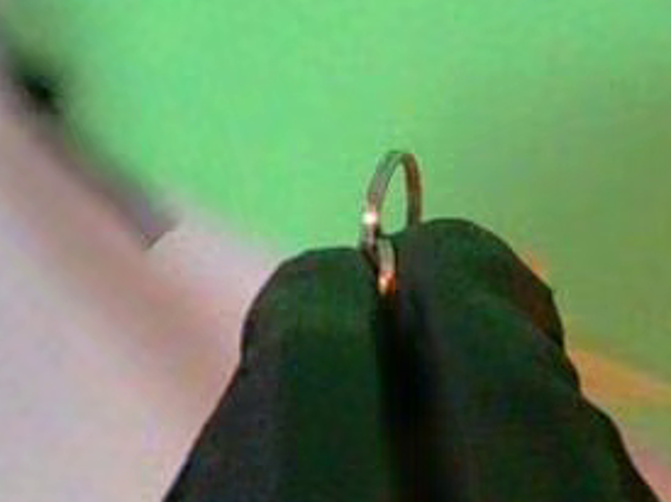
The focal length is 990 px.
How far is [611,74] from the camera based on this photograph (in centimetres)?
22.7

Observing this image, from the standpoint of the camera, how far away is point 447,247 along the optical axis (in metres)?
0.091

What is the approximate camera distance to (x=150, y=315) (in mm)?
434

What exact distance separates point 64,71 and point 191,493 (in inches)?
12.45

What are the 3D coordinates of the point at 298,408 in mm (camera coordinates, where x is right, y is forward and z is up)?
(-3, 67, -10)

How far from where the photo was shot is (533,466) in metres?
0.064

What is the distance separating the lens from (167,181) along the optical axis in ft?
1.189

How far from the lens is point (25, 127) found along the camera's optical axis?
1.311 feet

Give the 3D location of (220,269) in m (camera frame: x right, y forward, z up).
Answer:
(-0.044, 0.375, -0.007)

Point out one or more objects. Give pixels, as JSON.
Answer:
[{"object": "small metal key ring", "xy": [391, 193]}]

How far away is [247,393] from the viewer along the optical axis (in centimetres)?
7.1

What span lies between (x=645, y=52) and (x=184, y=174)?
0.601 ft

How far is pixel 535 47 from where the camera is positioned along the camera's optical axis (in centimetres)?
23.5
